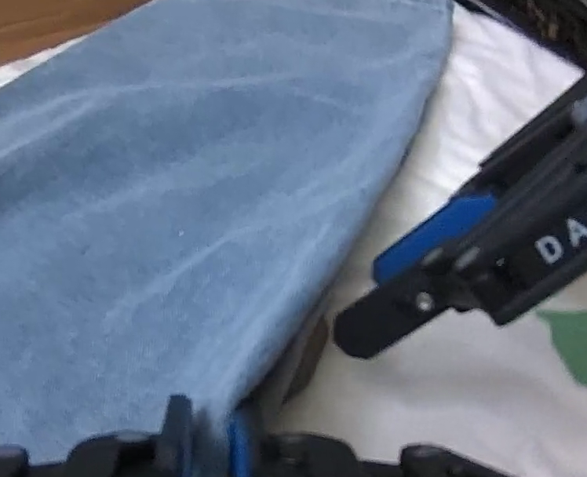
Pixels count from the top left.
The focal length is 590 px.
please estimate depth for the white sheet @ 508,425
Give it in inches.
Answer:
8.4
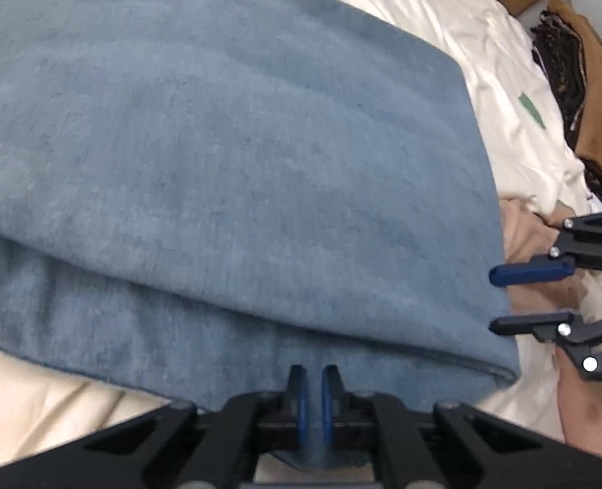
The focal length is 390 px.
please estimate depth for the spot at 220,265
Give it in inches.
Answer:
6.2
